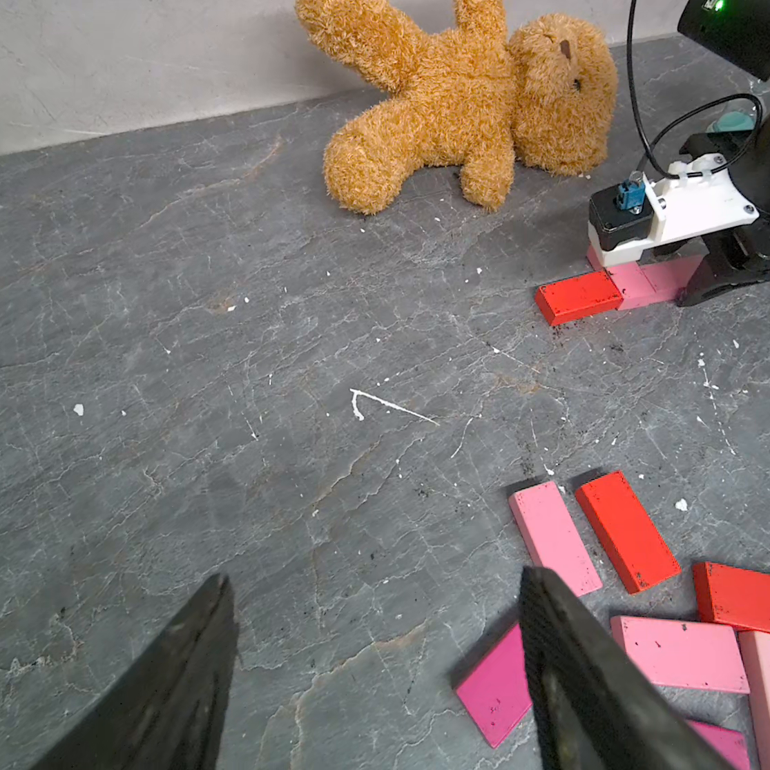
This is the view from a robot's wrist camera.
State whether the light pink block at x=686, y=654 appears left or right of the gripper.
right
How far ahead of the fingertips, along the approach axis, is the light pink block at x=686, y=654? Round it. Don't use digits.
eight centimetres
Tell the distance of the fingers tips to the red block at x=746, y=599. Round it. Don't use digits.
twenty-six centimetres
